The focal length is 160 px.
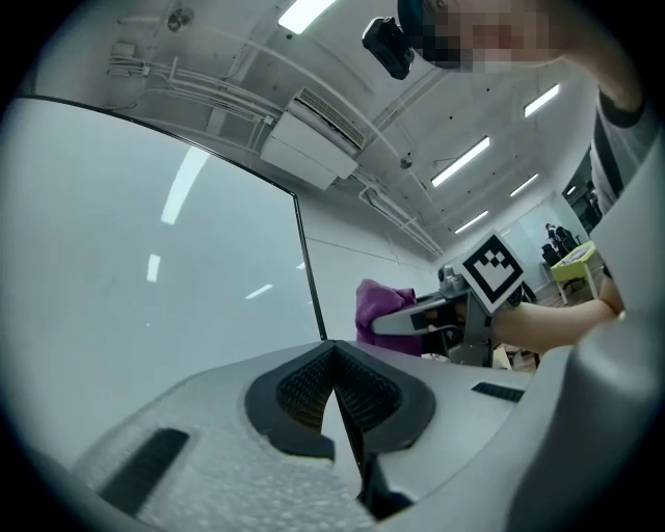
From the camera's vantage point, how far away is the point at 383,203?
231.6 centimetres

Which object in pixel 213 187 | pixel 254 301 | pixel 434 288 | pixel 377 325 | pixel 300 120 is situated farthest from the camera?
pixel 434 288

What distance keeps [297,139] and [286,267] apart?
4.994ft

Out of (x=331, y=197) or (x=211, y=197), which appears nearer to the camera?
(x=211, y=197)

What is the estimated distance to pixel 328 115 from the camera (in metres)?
1.173

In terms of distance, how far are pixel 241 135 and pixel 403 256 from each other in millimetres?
3455

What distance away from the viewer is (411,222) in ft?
9.480

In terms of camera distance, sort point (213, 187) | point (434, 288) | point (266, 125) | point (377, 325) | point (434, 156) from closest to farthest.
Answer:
point (377, 325) < point (213, 187) < point (266, 125) < point (434, 156) < point (434, 288)

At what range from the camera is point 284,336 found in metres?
0.276

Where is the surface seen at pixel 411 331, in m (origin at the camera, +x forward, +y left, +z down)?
(0.165, -0.095, 0.083)

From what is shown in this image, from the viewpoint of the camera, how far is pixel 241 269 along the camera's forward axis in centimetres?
27.5

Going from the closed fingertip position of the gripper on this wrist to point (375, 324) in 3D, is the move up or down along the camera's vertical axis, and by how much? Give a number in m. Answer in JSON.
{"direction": "down", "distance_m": 0.027}

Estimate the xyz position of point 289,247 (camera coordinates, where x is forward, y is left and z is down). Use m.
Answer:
(0.401, 0.111, -0.037)

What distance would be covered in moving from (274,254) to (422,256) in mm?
4953

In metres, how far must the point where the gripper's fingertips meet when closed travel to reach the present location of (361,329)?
0.102

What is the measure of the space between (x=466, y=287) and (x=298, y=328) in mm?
294

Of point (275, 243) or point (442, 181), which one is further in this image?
point (442, 181)

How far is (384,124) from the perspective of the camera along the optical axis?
5.609ft

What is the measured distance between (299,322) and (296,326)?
12 mm

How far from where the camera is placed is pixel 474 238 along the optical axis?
4.187 meters

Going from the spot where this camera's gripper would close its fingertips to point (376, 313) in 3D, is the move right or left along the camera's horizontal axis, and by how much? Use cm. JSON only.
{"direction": "right", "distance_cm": 4.8}

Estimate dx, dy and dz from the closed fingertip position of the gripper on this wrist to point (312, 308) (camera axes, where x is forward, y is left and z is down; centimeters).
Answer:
(24.9, 5.4, 5.5)

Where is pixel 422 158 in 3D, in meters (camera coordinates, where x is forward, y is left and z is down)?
(2.481, -1.761, -2.022)

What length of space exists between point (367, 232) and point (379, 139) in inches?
60.76

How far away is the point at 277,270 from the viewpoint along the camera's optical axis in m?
0.341

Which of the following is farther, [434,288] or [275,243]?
[434,288]

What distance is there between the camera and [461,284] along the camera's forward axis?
0.145 m
